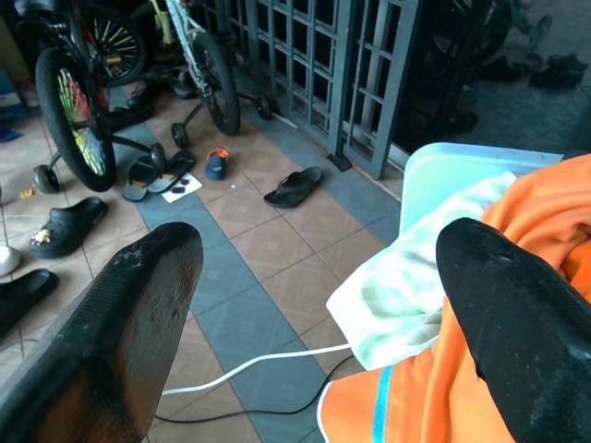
**which one is more distant pixel (162, 429) or pixel (395, 68)
Reply in plain English.**
Pixel (395, 68), by depth.

**which one is more distant pixel (383, 116) or pixel (281, 72)
Reply in plain English.**
Pixel (281, 72), by depth.

**which one is more distant pixel (299, 315) or pixel (272, 218)
Reply in plain English.**
Pixel (272, 218), by depth.

**how far away is pixel (448, 185) from the camera in this shot
Reply in plain English.**
Around 37.6 cm.

**How far are pixel (281, 72) and pixel (383, 116) from each other? Reply in plain English.**
Close to 54.4 cm.

**How far apart are pixel (299, 315) and pixel (272, 218) in real space, point to point? Reply in plain English.**
33.2 cm or so.

